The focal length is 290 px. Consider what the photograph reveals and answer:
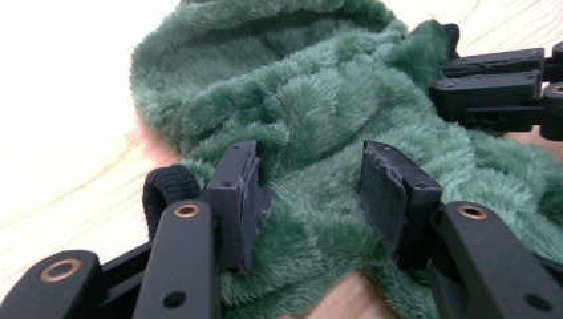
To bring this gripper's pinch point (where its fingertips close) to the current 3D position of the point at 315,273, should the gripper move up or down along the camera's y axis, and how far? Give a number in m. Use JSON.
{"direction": "down", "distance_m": 0.028}

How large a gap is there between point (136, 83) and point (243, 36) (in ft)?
0.169

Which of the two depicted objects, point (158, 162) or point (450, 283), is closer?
point (450, 283)

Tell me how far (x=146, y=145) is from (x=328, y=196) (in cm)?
7.5

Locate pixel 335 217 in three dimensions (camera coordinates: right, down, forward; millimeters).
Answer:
(17, 18, 90)

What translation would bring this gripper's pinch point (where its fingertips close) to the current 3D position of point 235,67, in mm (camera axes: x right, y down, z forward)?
(-30, -48, 13)

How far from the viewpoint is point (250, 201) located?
8.0cm

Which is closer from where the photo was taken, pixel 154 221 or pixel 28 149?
pixel 154 221

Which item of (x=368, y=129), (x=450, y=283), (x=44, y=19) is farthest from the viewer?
(x=44, y=19)

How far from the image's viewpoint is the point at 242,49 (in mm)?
131

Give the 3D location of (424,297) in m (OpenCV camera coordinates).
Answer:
(0.041, 0.039, 0.082)

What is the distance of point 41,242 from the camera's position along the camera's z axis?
91 mm

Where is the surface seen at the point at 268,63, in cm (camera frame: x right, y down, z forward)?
(-0.6, -4.6, 13.8)

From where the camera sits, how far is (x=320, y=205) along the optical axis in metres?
0.094

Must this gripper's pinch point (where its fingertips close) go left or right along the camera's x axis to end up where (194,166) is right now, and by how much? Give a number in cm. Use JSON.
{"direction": "left", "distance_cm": 3.8}

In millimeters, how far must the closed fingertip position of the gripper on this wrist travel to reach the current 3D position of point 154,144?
62

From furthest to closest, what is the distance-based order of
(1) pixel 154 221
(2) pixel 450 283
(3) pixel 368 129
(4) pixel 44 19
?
1. (4) pixel 44 19
2. (3) pixel 368 129
3. (1) pixel 154 221
4. (2) pixel 450 283

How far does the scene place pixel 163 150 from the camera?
11.5 cm

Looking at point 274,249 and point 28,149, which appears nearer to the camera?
point 274,249

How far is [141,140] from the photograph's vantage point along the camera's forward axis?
4.57 inches

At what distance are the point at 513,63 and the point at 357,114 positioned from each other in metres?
0.081

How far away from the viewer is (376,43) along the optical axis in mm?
116

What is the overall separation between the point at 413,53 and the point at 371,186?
0.224 feet

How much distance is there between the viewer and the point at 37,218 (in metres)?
0.095

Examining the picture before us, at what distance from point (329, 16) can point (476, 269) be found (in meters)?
0.138

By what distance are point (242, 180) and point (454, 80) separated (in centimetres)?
10.3

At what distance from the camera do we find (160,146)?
11.6cm
